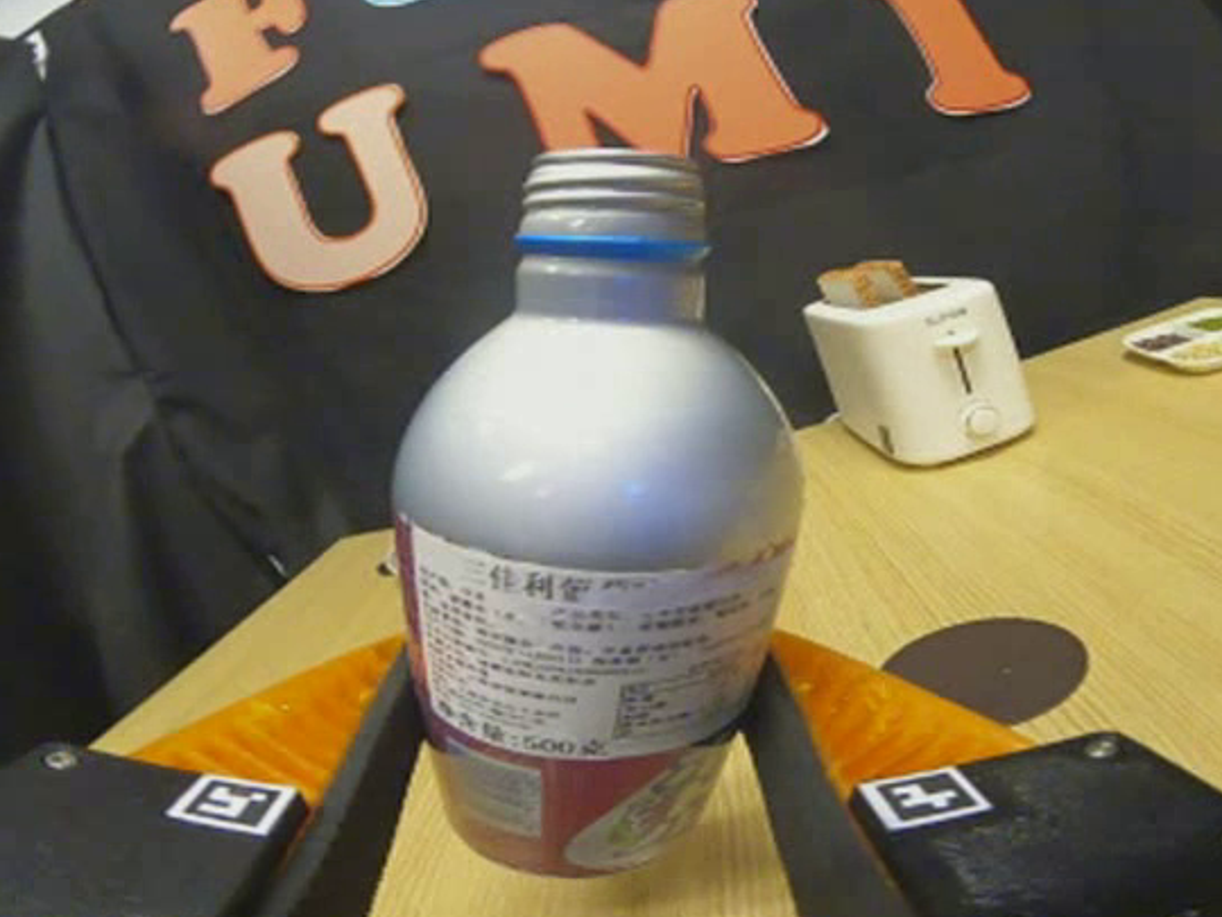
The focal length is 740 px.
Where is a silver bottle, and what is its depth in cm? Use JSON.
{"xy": [596, 481], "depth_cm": 9.3}
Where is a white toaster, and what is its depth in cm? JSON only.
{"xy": [917, 356], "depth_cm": 51.9}
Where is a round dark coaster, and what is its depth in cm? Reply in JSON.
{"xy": [999, 666], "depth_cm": 29.8}
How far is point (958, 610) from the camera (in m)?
0.357
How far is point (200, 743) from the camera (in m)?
0.093
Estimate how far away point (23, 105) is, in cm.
100.3
